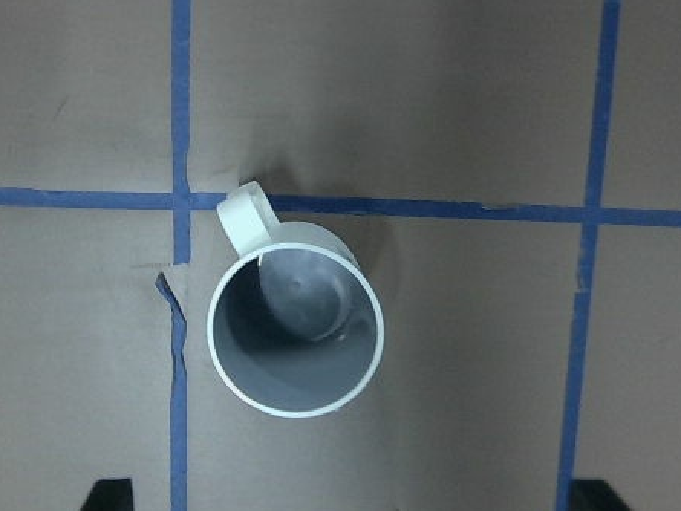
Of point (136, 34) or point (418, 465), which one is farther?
point (418, 465)

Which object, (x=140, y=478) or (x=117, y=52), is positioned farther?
(x=140, y=478)

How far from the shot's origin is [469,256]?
0.433m

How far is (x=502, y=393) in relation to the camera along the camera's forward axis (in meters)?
0.454

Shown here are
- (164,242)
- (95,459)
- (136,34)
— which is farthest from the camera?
(95,459)

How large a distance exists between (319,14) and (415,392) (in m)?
0.233

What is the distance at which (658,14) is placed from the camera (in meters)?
0.407

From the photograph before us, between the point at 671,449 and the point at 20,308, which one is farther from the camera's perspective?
the point at 671,449

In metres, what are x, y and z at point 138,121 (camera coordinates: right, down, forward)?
(-0.116, -0.077, 0.404)

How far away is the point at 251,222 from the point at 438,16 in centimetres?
16.5

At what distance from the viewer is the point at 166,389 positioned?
441mm

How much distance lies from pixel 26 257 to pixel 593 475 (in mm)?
377

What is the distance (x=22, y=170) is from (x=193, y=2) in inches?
5.48

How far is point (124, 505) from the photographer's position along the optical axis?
0.445ft

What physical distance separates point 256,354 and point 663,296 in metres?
0.249

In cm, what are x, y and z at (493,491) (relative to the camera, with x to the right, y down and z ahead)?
(9.7, 15.1, 46.8)

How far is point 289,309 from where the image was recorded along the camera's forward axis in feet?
1.400

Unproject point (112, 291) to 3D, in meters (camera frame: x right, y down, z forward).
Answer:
(-0.137, 0.022, 0.425)

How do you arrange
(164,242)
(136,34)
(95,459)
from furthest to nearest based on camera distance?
(95,459)
(164,242)
(136,34)

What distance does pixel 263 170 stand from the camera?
1.360 ft

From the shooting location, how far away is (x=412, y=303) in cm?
43.8

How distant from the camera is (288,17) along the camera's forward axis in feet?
1.298

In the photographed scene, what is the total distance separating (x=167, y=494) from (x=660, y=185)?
35.6 centimetres
